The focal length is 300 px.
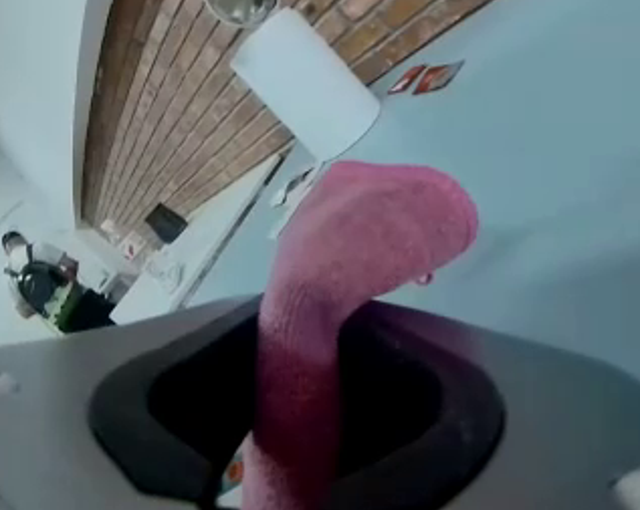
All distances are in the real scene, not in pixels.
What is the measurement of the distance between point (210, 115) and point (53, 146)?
1.31 m

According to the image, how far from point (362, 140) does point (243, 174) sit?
696 millimetres

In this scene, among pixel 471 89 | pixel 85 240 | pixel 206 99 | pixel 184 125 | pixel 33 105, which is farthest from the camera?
pixel 85 240

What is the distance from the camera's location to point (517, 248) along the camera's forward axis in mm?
150

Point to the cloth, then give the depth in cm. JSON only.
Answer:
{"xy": [348, 242], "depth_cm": 9.6}

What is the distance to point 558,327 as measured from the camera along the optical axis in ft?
0.38

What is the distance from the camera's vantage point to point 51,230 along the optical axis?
9.305 feet

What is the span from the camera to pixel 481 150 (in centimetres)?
21.0

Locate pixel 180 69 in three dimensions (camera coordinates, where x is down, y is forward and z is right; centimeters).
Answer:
(-51.5, 71.6, -41.4)

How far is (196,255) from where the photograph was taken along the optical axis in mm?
738

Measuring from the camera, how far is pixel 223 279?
0.46 m

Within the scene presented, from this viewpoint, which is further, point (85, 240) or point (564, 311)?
point (85, 240)

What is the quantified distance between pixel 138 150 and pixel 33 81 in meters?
0.61

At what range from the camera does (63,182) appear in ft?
5.74

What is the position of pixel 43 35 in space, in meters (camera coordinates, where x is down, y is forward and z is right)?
(-0.664, 0.624, -0.975)

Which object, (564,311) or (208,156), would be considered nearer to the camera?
(564,311)

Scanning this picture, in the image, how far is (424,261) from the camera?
10.2 centimetres

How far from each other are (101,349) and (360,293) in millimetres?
70
